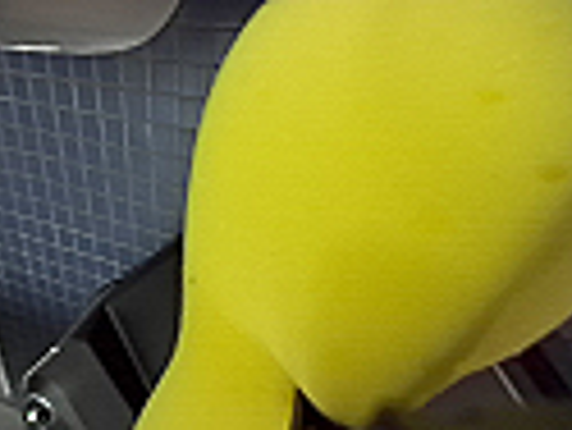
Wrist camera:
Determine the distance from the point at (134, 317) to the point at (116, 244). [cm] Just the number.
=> 34.1
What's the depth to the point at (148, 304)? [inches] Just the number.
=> 19.6
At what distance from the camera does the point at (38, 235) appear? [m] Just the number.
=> 0.892
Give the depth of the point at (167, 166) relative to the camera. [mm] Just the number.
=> 693
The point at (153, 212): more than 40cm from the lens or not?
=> yes
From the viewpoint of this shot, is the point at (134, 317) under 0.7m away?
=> yes
